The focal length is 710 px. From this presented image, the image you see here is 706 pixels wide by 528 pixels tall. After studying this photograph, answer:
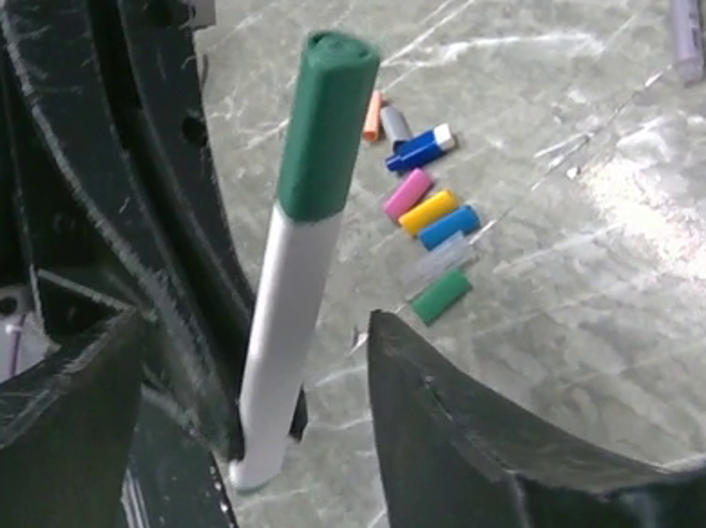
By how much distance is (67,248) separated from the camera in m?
0.191

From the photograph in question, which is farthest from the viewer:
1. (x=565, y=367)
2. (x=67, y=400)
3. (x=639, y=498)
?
(x=565, y=367)

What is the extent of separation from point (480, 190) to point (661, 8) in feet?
0.404

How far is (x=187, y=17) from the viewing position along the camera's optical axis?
0.610ft

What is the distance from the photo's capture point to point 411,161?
40.8 centimetres

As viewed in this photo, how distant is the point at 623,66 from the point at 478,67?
8.3 cm

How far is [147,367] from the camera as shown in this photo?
0.616 feet

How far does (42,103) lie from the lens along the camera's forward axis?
164 millimetres

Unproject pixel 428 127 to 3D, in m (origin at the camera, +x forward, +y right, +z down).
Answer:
(0.419, 0.043, -0.080)

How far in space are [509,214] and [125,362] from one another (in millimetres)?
264

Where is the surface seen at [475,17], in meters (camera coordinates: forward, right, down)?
(0.429, 0.072, -0.148)

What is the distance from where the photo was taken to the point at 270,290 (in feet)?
0.435

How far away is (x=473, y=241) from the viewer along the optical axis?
0.372m

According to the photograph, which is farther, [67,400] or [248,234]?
[248,234]

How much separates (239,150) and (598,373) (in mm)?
307

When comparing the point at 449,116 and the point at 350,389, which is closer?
the point at 350,389

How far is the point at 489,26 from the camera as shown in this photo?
1.378 ft

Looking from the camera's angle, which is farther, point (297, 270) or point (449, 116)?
point (449, 116)

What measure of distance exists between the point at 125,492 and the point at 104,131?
33.9 cm

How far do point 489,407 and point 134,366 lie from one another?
0.078 m

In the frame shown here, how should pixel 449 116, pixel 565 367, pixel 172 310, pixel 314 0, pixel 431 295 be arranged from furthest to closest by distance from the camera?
1. pixel 314 0
2. pixel 449 116
3. pixel 431 295
4. pixel 565 367
5. pixel 172 310

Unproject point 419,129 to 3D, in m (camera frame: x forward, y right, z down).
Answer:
(0.423, 0.038, -0.080)

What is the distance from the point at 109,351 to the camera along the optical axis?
0.122m
